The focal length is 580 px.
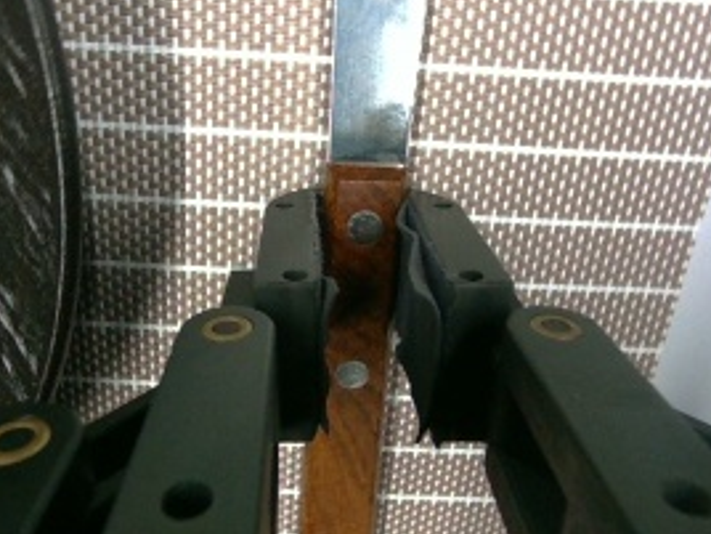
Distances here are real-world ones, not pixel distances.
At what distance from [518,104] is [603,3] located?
0.020 meters

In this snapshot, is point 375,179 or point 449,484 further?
point 449,484

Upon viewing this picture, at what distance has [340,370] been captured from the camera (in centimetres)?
10.0

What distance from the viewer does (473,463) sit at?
0.129 metres

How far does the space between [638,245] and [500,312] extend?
5.0 cm

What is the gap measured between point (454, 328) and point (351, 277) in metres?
0.023

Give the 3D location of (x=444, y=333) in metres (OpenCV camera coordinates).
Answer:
(0.012, 0.009, 0.079)

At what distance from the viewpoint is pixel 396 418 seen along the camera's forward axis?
0.121 meters

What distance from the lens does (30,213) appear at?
0.082 m

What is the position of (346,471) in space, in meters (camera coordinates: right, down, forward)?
(-0.002, 0.037, 0.106)

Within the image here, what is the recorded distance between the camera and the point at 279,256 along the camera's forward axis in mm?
80

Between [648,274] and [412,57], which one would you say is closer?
[412,57]

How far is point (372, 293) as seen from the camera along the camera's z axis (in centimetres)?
9.6

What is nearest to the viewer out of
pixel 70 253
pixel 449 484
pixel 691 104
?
pixel 70 253

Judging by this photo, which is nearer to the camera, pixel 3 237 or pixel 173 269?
pixel 3 237

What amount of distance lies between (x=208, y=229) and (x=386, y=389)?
0.043 metres

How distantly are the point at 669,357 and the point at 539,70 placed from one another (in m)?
0.066

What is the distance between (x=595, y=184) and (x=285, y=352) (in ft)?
0.218

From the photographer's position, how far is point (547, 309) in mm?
78

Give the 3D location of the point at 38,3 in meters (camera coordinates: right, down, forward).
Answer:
(-0.041, -0.034, 0.071)

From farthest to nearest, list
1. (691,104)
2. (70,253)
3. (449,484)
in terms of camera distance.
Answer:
(449,484) → (691,104) → (70,253)

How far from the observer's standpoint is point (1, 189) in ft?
0.269

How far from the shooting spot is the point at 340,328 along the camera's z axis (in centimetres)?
9.8
